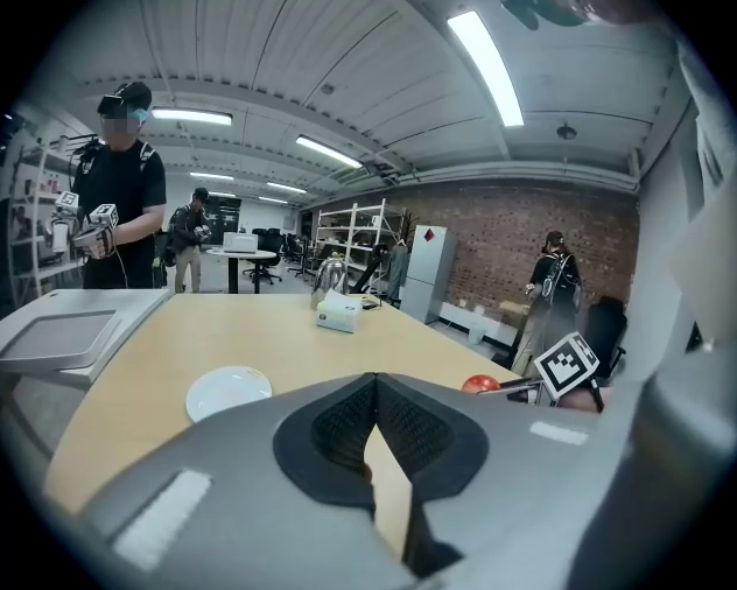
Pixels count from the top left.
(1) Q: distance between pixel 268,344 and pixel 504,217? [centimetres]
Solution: Looks like 307.5 centimetres.
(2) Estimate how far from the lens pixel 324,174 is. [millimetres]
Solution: Close to 3803 millimetres.
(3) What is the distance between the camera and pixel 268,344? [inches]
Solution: Pixel 268,344 sits about 16.4 inches away.
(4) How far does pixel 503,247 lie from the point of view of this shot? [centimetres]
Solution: Maybe 214.3 centimetres.
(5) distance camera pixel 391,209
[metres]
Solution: Pixel 391,209 sits about 3.251 metres away.
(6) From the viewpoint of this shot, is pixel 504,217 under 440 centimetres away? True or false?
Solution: true
